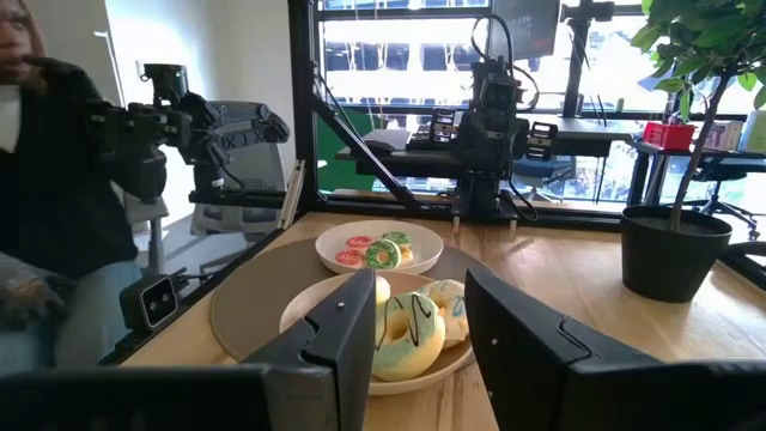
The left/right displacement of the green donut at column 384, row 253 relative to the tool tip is 1.8 cm to the left.
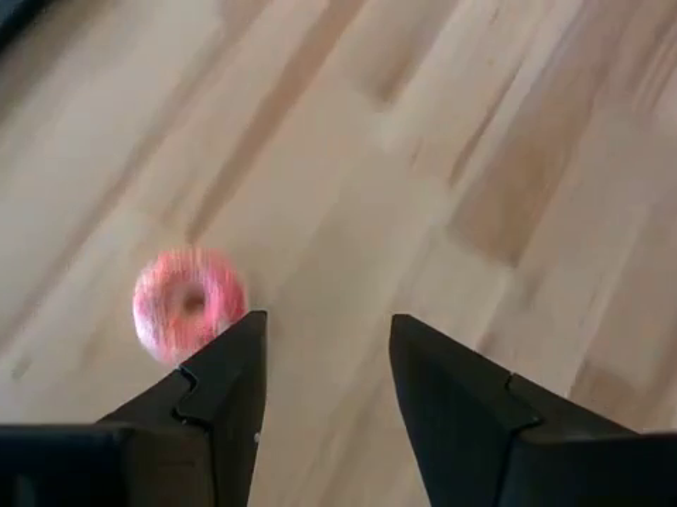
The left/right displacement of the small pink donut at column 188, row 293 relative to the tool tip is 6.0 cm to the left.
